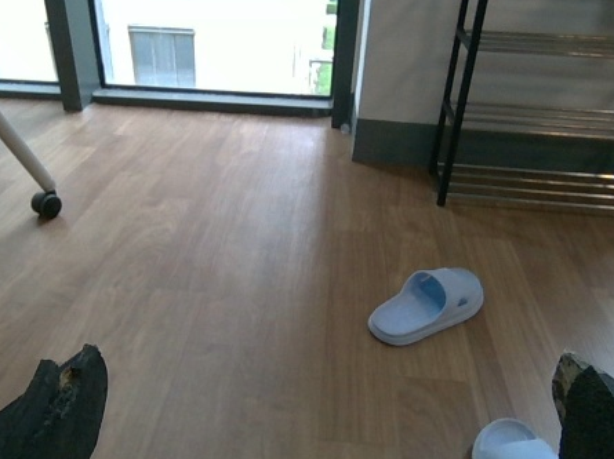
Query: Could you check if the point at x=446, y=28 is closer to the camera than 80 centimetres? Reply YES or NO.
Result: NO
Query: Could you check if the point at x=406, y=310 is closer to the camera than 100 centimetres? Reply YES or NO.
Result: YES
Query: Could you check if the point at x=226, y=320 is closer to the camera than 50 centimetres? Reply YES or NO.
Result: NO
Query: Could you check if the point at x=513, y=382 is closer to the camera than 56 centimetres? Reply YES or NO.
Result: NO
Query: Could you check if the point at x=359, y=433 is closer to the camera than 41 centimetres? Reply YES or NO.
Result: NO
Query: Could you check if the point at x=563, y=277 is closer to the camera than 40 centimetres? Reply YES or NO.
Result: NO
